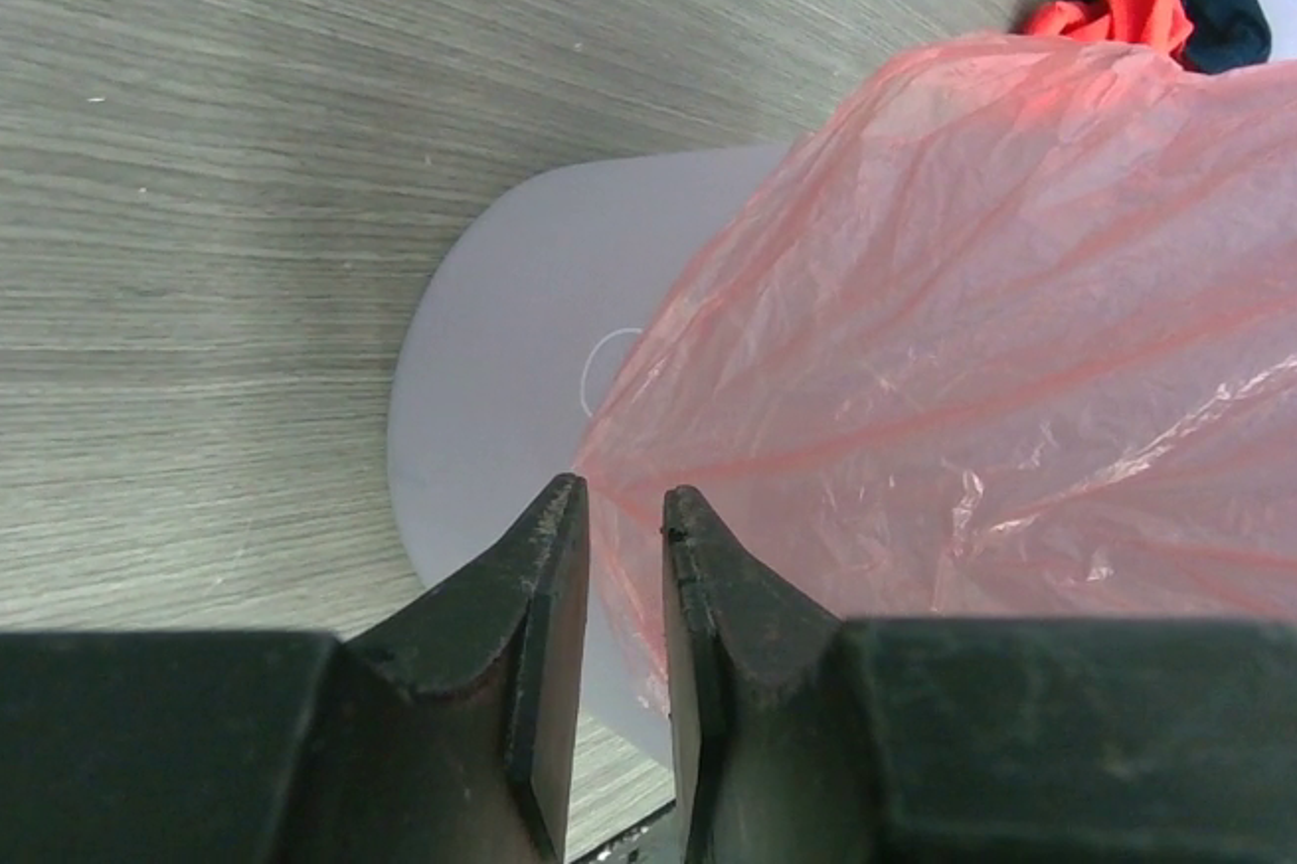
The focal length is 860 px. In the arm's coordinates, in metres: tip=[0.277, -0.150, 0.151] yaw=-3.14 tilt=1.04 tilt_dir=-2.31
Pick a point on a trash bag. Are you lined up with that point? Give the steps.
Trash bag: at (1046, 370)
Going straight down, the gripper lands at: (254, 400)
Error right in the image ≈ 0.031 m
Error up in the image ≈ 0.025 m
Image right, in the arm's axes = (cos(yaw), sin(yaw)) = (cos(-3.14), sin(-3.14)) = (-1.000, -0.002)
Image up, in the arm's axes = (-sin(yaw), cos(yaw)) = (0.002, -1.000)
Move = error right · image right + error up · image up = 0.031 · (-1.000, -0.002) + 0.025 · (0.002, -1.000) = (-0.031, -0.025) m
Goal = tip + move = (0.277, -0.150) + (-0.031, -0.025) = (0.246, -0.175) m
Length of the move = √((-0.031)² + (-0.025)²) = 0.040 m
Lined up (within 0.02 m)? 0.040 ≥ 0.02, so no
